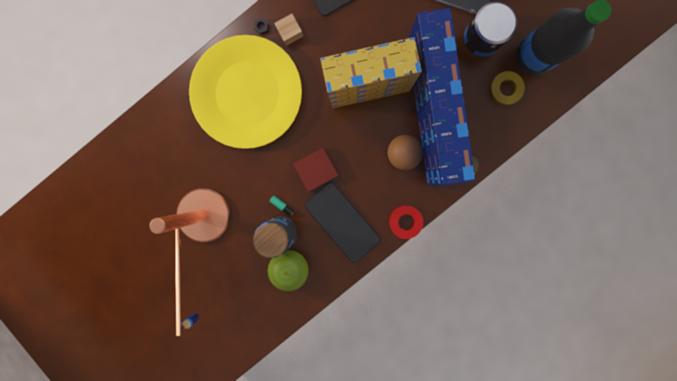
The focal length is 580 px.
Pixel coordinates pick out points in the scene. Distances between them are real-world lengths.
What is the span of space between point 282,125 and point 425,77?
0.304 meters

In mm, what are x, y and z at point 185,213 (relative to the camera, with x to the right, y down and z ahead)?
(-266, 40, 1002)

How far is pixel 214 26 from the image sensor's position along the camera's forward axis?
2008 mm

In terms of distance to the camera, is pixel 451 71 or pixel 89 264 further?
pixel 89 264

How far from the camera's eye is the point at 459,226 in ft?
6.553

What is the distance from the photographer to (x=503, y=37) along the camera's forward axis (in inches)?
39.91

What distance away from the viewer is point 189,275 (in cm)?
114.8

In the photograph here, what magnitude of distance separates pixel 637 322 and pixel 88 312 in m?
1.753

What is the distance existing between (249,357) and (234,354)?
31mm

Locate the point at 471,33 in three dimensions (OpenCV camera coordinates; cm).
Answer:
(24.3, -28.5, 105.1)

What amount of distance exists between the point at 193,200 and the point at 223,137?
136mm

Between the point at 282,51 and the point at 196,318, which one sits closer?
the point at 196,318

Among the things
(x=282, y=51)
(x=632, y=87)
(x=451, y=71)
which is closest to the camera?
(x=451, y=71)

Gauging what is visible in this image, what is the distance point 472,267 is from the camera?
1999 mm

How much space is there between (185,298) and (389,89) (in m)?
0.570

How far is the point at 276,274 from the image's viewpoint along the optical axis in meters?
1.075

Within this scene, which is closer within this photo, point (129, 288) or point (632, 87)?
point (129, 288)

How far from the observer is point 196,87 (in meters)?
1.121

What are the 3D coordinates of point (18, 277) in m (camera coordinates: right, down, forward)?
(-0.641, 0.173, 1.157)

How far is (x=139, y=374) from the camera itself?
1154mm

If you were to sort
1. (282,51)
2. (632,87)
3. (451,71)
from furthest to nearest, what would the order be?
(632,87)
(282,51)
(451,71)

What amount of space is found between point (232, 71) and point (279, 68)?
9.5 cm

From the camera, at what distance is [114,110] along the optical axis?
6.637 feet
